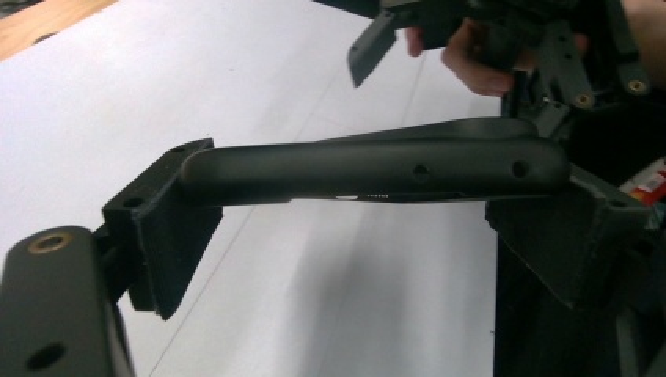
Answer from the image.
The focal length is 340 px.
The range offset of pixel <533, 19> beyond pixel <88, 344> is 12.8 centimeters.
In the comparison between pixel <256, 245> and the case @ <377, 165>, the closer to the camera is the case @ <377, 165>.
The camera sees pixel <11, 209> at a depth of 24.5 centimeters.
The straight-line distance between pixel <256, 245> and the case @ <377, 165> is 20.2 centimeters.
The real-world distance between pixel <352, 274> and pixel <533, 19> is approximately 19.3 centimeters.
